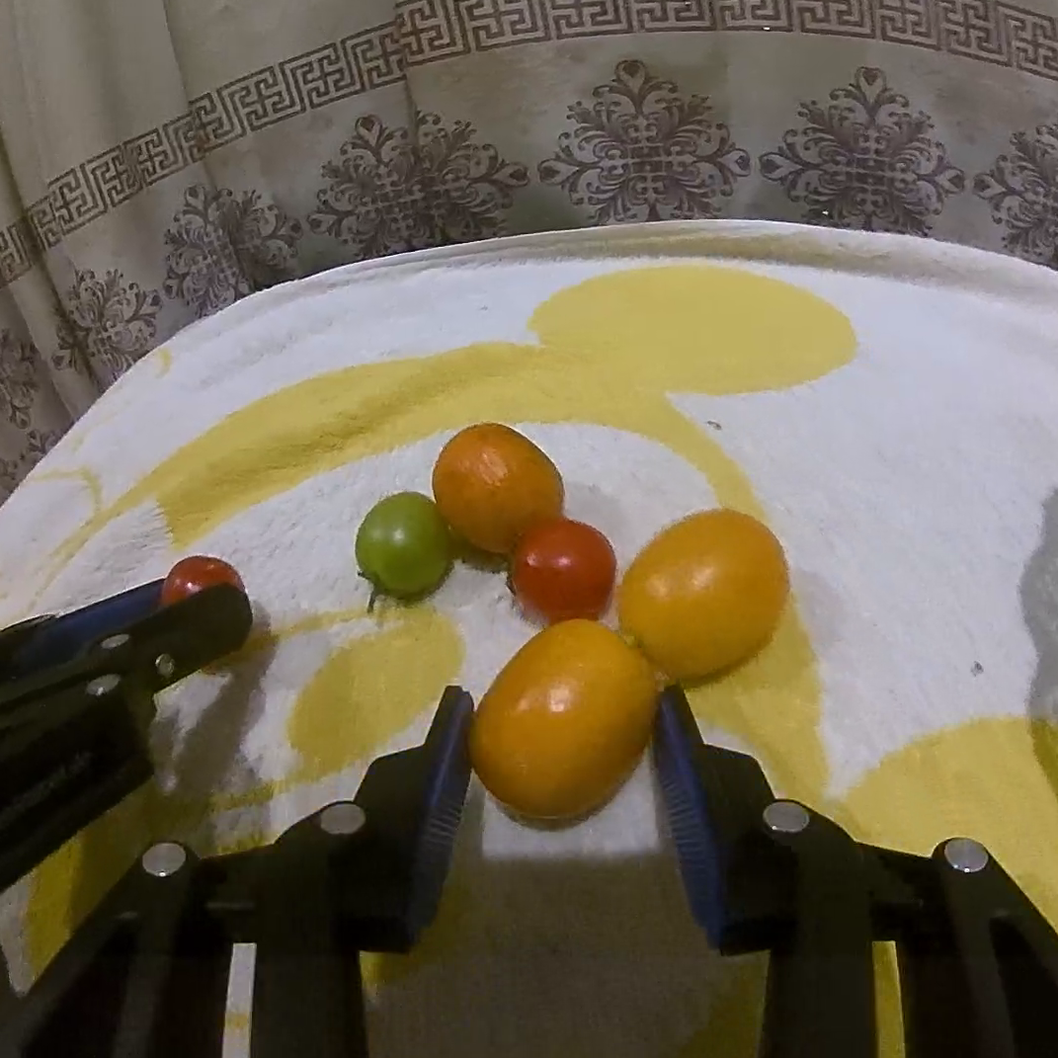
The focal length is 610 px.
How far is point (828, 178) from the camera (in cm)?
31.6
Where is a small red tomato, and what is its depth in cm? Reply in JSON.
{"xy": [189, 576], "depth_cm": 15.0}
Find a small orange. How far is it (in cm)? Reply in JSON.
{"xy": [496, 482], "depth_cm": 16.0}
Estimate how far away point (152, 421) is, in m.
0.28
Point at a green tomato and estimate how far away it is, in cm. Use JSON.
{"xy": [403, 540], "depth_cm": 16.5}
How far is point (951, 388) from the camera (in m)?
0.20
